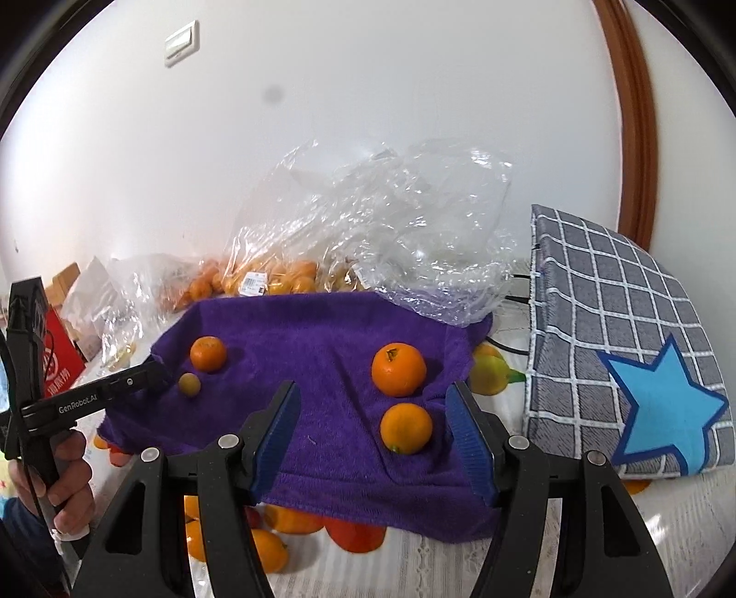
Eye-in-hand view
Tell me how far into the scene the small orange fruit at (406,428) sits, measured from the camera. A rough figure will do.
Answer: About 17cm.
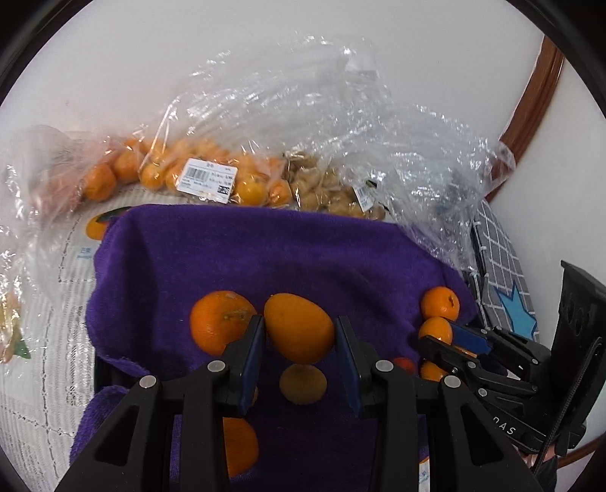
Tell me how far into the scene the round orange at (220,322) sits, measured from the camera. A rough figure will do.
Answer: About 12cm.
